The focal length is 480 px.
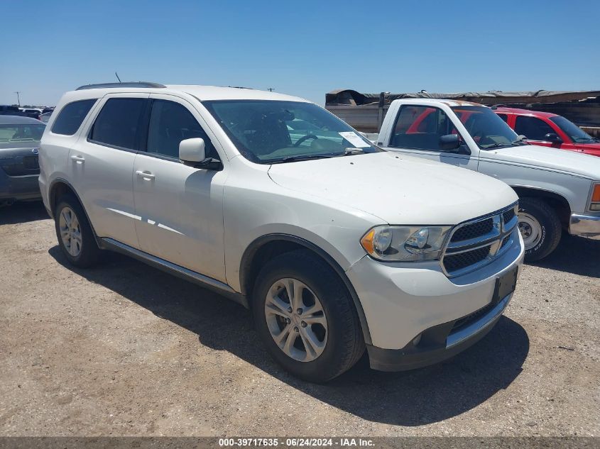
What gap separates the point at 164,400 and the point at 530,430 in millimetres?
2175

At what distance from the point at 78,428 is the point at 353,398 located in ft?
5.33

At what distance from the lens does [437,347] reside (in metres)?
2.79

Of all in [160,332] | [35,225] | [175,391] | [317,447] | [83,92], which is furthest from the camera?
[35,225]

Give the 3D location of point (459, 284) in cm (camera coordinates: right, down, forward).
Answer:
(92, 34, 277)

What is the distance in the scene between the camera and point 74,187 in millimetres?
4820

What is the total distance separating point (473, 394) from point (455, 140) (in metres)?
3.61

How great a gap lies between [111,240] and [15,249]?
2387 millimetres

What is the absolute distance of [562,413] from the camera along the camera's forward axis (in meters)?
2.90

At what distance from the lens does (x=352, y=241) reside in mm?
2703

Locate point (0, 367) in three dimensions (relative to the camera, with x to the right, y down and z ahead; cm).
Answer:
(-210, 101, 338)

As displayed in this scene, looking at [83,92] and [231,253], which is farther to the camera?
[83,92]

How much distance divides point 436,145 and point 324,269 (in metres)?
4.06

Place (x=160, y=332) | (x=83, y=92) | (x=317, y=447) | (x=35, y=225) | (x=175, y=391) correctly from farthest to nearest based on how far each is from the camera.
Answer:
(x=35, y=225) > (x=83, y=92) > (x=160, y=332) > (x=175, y=391) > (x=317, y=447)

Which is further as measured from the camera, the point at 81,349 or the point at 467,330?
the point at 81,349

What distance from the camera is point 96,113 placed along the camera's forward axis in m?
4.78

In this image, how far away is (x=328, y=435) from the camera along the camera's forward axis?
8.80 ft

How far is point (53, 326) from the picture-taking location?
3.99 meters

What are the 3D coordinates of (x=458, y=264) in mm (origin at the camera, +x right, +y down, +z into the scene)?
(946, 238, 2877)

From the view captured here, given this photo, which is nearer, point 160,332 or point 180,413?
point 180,413

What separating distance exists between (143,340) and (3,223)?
5.18 meters

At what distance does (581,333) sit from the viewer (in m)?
3.94

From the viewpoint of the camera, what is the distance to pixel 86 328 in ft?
13.0
